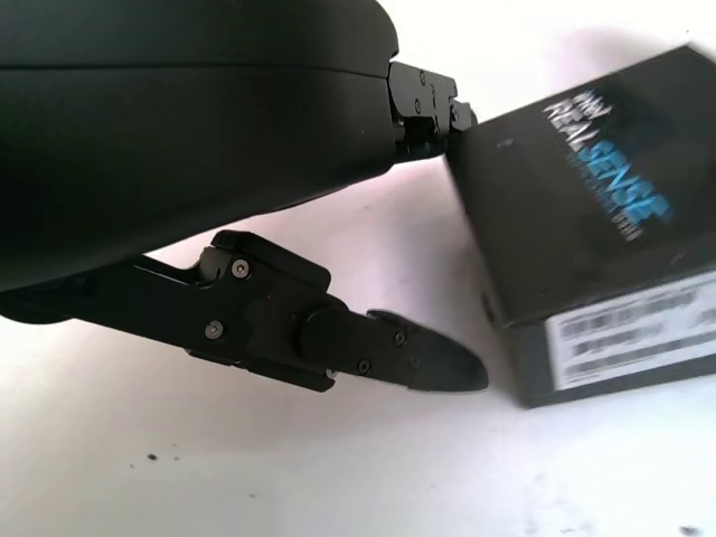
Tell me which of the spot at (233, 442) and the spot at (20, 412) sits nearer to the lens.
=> spot at (233, 442)
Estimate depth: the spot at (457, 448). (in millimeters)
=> 158
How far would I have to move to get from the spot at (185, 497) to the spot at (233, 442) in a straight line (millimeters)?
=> 26
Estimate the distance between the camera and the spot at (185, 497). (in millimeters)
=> 172
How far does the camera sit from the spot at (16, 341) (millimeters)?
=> 247
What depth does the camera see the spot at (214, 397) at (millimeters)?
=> 196
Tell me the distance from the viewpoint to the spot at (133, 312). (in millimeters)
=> 75
